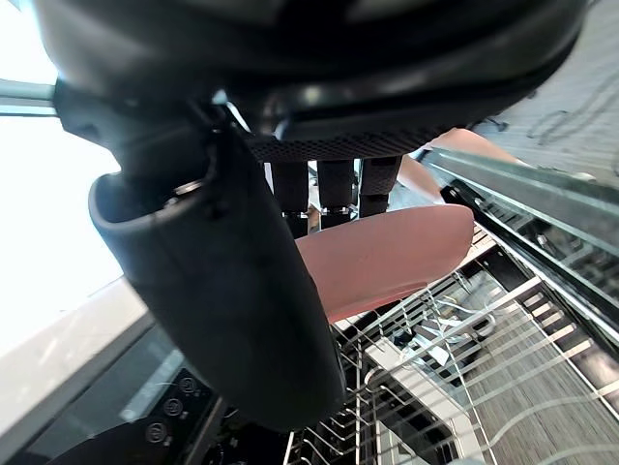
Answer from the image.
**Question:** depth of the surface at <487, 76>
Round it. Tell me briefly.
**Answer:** Roughly 2 inches.

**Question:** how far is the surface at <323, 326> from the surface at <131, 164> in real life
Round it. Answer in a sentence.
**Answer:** That's roughly 2 inches.

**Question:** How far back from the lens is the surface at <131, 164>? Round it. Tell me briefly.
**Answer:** About 2 inches.

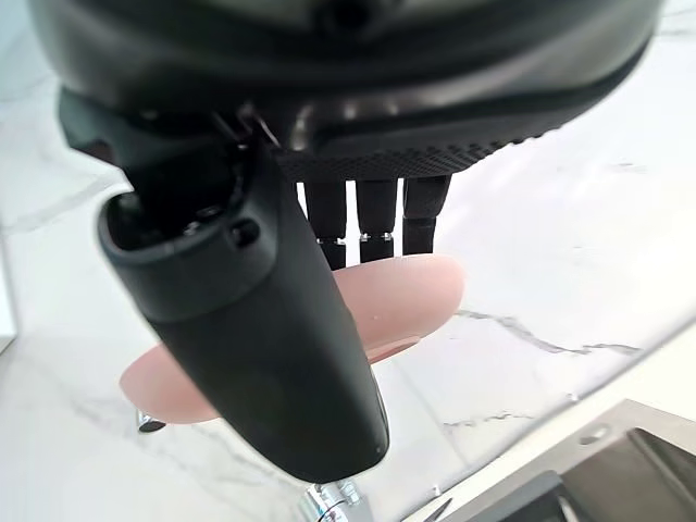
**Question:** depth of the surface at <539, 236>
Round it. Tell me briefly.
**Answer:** Roughly 18 inches.

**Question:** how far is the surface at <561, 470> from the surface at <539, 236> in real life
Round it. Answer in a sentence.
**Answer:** That's roughly 11 inches.

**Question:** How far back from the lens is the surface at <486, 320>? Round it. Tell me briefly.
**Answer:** About 18 inches.

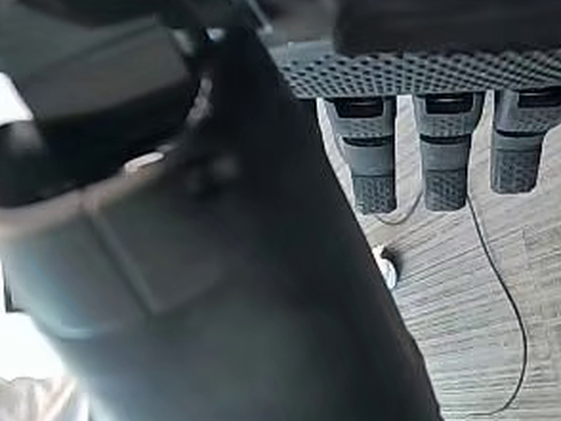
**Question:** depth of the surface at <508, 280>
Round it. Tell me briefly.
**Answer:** Roughly 31 inches.

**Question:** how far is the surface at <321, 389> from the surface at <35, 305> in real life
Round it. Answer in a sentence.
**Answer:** That's roughly 1 inch.

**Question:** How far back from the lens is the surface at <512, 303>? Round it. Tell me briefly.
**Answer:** About 31 inches.

